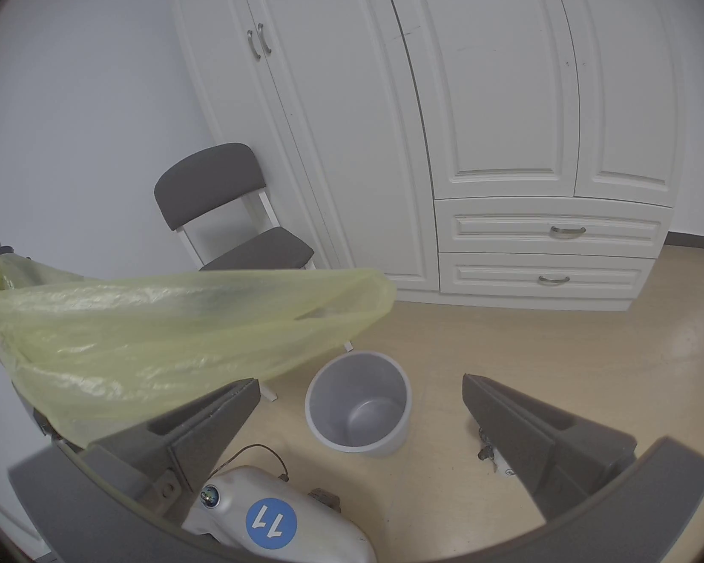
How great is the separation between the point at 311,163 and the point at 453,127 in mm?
441

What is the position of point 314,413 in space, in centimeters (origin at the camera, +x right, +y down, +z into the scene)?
(-8.3, 29.4, 45.0)

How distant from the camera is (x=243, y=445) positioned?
23.73 inches

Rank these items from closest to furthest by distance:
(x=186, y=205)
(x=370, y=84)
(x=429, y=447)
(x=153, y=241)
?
(x=370, y=84), (x=429, y=447), (x=186, y=205), (x=153, y=241)

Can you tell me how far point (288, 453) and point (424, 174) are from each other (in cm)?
90.7

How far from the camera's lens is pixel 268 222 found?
0.92 meters

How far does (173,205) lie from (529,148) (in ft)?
3.50

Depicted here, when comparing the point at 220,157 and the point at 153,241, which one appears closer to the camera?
the point at 220,157

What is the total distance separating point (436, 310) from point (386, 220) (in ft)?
1.36

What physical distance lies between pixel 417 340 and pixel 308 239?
58.5 centimetres

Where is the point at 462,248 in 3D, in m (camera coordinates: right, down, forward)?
(0.352, -0.104, 0.649)

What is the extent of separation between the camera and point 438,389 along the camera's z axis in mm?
610

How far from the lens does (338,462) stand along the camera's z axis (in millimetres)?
517

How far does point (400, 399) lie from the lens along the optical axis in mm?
511

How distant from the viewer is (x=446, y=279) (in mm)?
755

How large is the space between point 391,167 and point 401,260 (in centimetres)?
33.1

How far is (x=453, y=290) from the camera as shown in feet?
2.55

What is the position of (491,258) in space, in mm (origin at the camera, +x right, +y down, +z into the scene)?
(444, -69, 628)

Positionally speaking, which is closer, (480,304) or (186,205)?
(186,205)

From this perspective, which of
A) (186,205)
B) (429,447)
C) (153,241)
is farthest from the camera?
(153,241)

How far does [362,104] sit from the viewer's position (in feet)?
1.57

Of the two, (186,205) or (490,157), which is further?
(186,205)

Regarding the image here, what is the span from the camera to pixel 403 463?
18.78 inches
